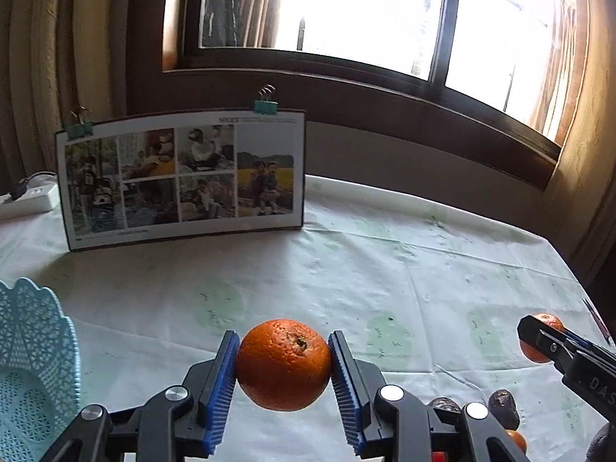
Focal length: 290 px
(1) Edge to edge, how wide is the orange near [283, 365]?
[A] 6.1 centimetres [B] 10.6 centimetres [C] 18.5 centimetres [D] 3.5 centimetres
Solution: D
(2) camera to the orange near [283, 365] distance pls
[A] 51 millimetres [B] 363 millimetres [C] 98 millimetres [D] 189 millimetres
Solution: C
